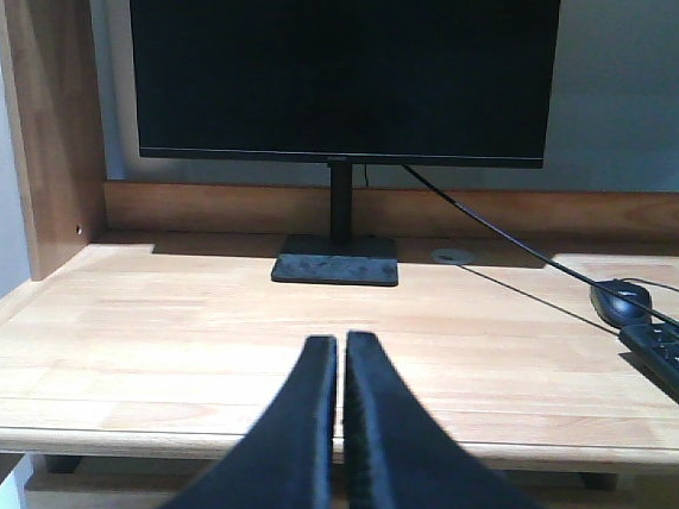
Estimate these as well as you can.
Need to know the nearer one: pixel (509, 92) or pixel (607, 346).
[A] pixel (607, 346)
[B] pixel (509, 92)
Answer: [A] pixel (607, 346)
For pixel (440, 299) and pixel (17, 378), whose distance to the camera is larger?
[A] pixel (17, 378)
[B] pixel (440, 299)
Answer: [B] pixel (440, 299)
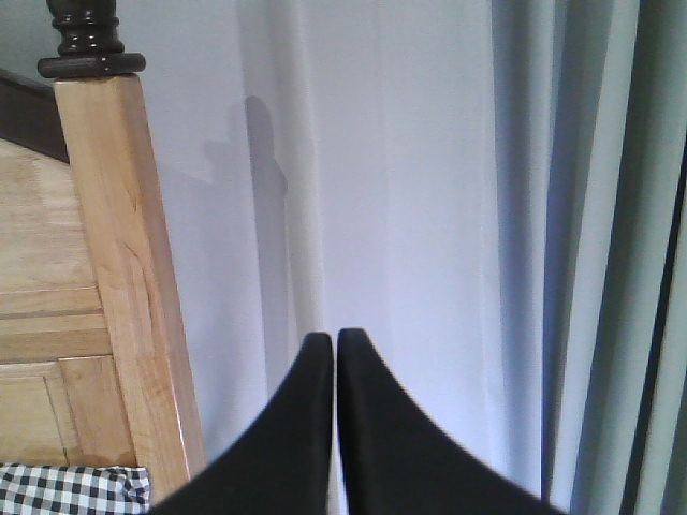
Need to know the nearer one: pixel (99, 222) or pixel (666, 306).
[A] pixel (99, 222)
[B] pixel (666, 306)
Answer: [A] pixel (99, 222)
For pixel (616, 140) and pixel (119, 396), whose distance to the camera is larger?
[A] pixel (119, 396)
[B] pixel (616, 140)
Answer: [B] pixel (616, 140)
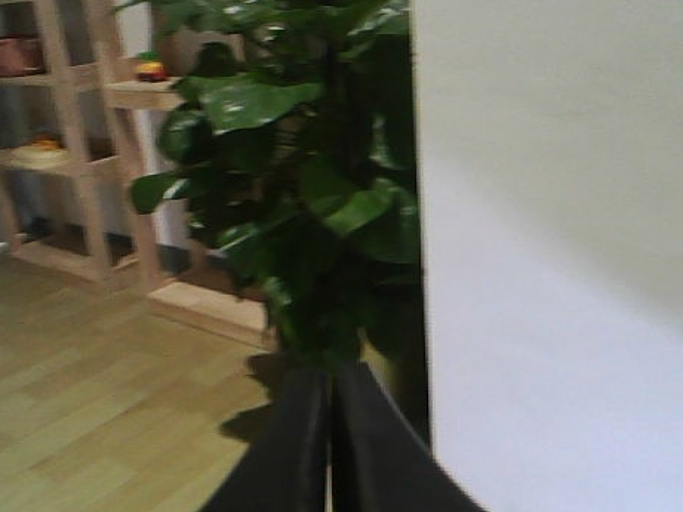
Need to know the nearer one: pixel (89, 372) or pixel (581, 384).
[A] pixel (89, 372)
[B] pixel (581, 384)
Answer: [B] pixel (581, 384)
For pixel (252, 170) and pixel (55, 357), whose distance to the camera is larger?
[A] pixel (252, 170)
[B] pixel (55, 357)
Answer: [B] pixel (55, 357)
